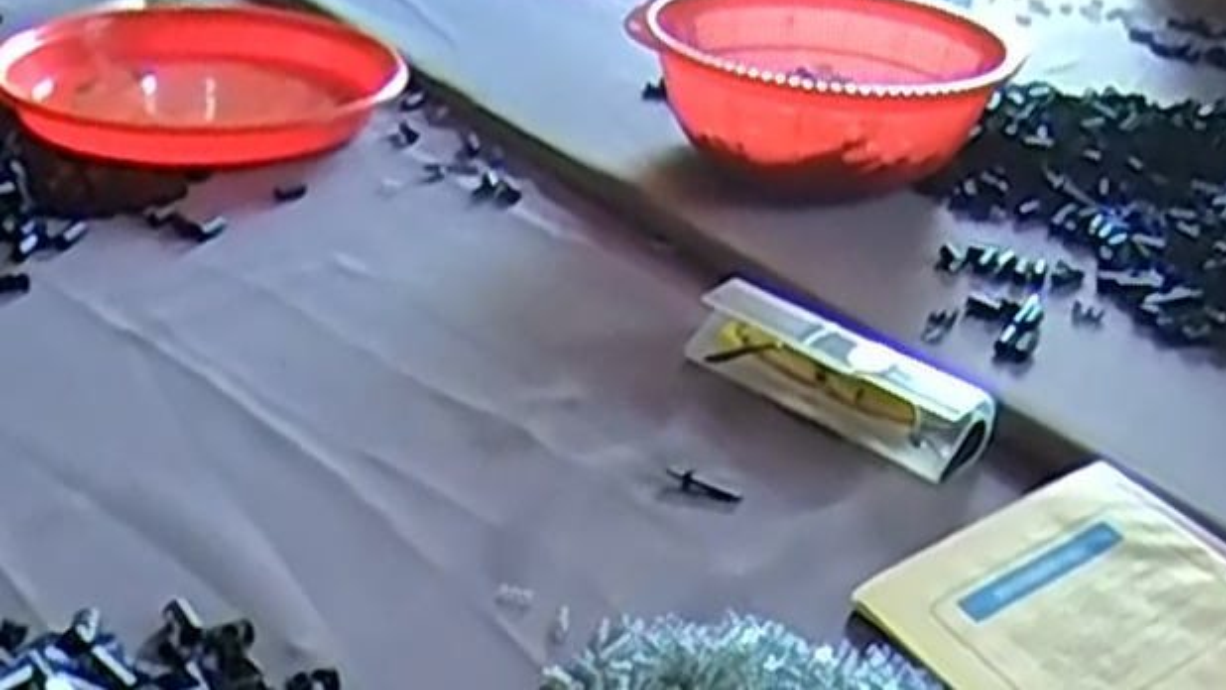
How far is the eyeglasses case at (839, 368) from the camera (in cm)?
71.8
